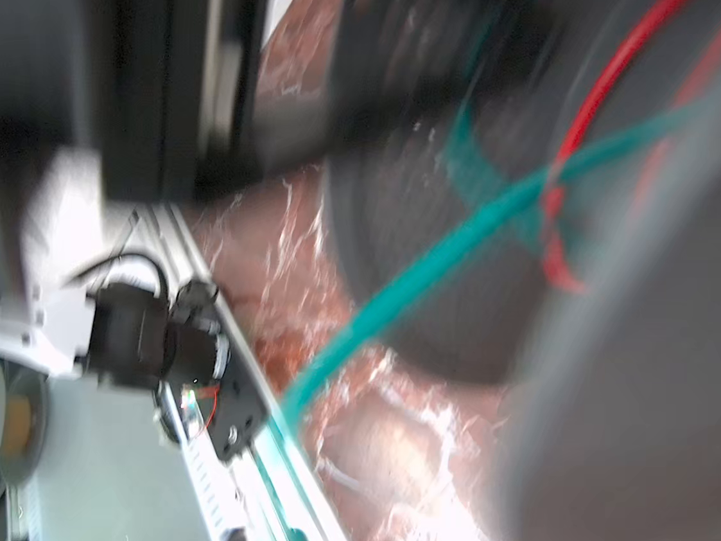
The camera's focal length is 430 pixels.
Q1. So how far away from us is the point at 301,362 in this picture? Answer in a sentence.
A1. The point at 301,362 is at a depth of 37.6 centimeters.

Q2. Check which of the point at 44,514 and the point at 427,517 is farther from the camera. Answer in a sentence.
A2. Of the point at 44,514 and the point at 427,517, the one sitting further away is the point at 44,514.

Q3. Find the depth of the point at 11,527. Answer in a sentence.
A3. The camera is separated from the point at 11,527 by 58.8 centimeters.

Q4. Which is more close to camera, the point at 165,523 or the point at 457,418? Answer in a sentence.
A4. For the point at 165,523 versus the point at 457,418, closer to the camera is the point at 457,418.

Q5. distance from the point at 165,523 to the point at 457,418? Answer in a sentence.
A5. The segment joining the point at 165,523 and the point at 457,418 has a length of 32.3 centimeters.

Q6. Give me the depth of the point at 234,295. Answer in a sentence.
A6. The range from the camera to the point at 234,295 is 44.9 centimeters.

